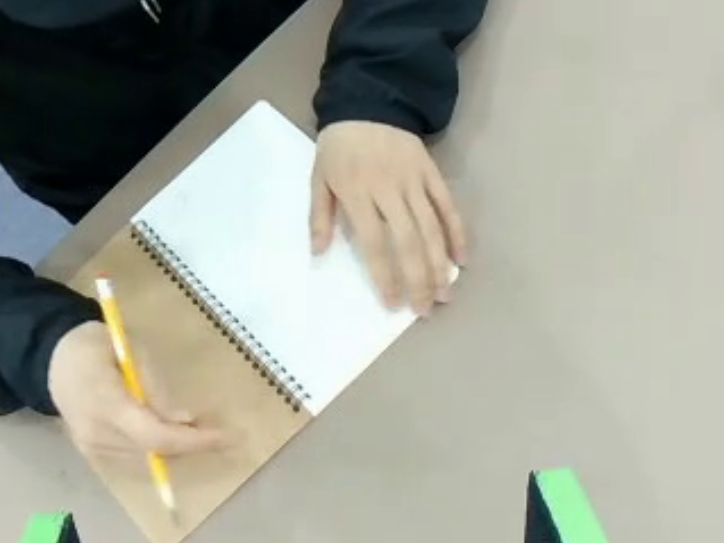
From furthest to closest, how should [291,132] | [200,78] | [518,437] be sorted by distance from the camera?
1. [200,78]
2. [291,132]
3. [518,437]

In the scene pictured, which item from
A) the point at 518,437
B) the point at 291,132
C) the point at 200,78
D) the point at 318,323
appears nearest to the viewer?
the point at 518,437

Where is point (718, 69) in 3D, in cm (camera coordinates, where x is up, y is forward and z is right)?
(15.4, 59.3, 28.3)

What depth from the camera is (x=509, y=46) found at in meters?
0.62

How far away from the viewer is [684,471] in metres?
0.50

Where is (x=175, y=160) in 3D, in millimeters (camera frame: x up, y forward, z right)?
(87, 620, -143)

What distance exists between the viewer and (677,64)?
1.959 feet

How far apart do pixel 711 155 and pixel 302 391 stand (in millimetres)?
343

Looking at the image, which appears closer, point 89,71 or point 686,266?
point 686,266

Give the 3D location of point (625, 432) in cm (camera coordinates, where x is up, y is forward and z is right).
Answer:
(-10.4, 51.7, 17.5)

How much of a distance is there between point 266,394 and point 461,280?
0.15 meters

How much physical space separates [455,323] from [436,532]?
0.457ft

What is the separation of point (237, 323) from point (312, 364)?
62 millimetres

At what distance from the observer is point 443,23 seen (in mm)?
582

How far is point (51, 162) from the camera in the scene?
0.66 meters

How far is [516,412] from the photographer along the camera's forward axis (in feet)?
1.74

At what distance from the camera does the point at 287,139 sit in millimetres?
614

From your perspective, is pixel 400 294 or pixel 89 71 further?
pixel 89 71

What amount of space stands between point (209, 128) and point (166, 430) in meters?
0.25

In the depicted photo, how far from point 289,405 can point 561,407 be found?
7.16 inches

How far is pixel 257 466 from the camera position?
536mm

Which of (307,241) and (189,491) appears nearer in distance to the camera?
(189,491)

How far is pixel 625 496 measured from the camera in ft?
1.65
